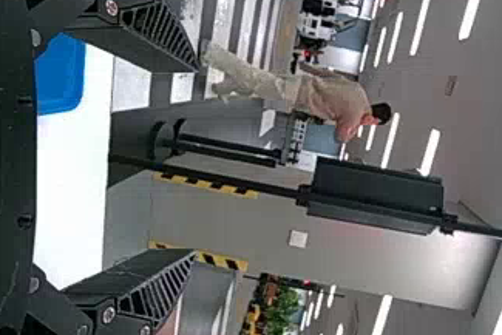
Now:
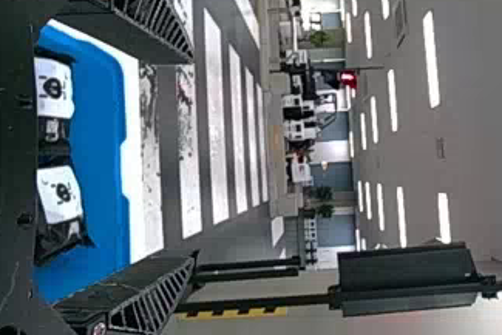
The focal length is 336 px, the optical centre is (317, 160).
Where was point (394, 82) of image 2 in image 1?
[429, 2]
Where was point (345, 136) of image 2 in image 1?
[359, 47]
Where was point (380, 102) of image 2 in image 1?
[407, 21]
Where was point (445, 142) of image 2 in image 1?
[458, 80]
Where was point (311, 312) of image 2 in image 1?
[278, 202]
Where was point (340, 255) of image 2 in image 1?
[320, 159]
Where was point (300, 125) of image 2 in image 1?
[316, 22]
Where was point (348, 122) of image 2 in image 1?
[367, 33]
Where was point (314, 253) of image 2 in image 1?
[297, 154]
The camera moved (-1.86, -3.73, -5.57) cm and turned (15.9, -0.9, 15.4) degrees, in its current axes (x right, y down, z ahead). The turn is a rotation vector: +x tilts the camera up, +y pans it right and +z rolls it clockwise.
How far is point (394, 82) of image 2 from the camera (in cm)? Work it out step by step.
Same point in image 1: (429, 2)
Lens distortion: small
Corrected for the turn = (429, 2) rotated by (-15.9, 0.9, -15.4) degrees = (394, 82)
Disparity in x = 394 - 394 = 0 px, too small to triangulate
Depth by eye ≈ 631.4 cm
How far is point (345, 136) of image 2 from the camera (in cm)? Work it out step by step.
Same point in image 1: (359, 47)
Lens distortion: small
Corrected for the turn = (359, 47) rotated by (-15.9, 0.9, -15.4) degrees = (344, 136)
Disparity in x = 344 - 345 = -1 px, too small to triangulate
Depth by eye ≈ 1074.5 cm
